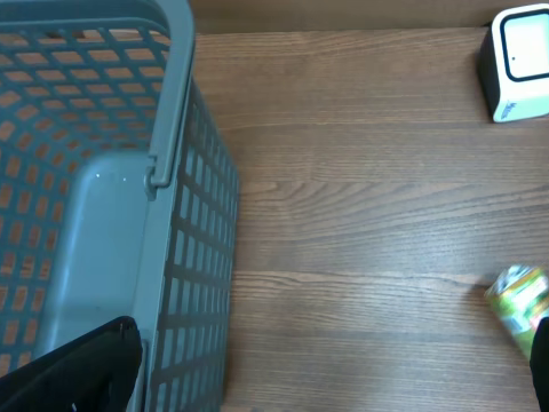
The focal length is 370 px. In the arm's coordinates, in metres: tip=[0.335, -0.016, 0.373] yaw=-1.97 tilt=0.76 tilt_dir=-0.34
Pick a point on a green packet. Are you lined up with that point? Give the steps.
Green packet: at (523, 298)
Where the gripper would land if it went straight down: (344, 325)
Offset right in the image: about 0.184 m
Offset up in the image: about 0.029 m
Image right, in the arm's axes = (cos(yaw), sin(yaw)) = (cos(-1.97), sin(-1.97)) = (-0.389, -0.921)
Image up, in the arm's axes = (-sin(yaw), cos(yaw)) = (0.921, -0.389)
Move = offset right * image right + offset up * image up = 0.184 * (-0.389, -0.921) + 0.029 * (0.921, -0.389) = (-0.045, -0.181) m
Target = tip + move = (0.335, -0.016) + (-0.045, -0.181) = (0.290, -0.197) m
Distance to move = sqrt((-0.045)^2 + (-0.181)^2) = 0.187 m
Lined up (within 0.02 m)? 0.187 >= 0.02, so no
